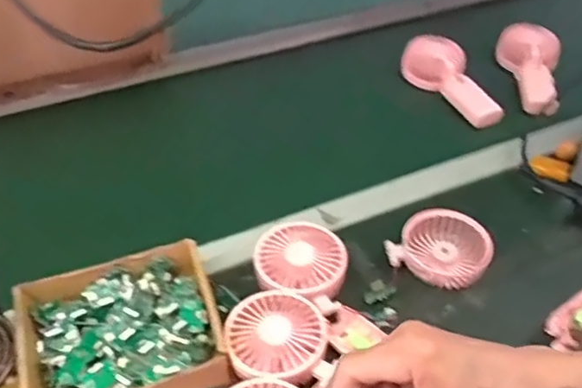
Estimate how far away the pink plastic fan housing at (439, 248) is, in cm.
61.9
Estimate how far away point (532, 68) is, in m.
0.832
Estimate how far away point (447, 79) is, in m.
0.805
